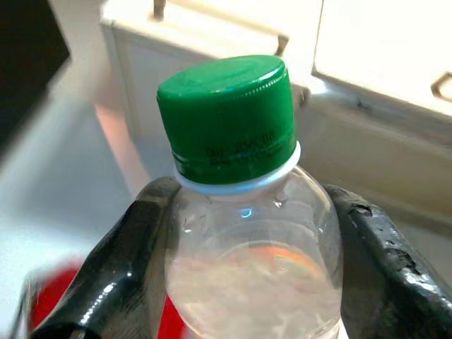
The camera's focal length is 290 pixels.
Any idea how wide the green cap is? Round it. Maybe 1 inch.
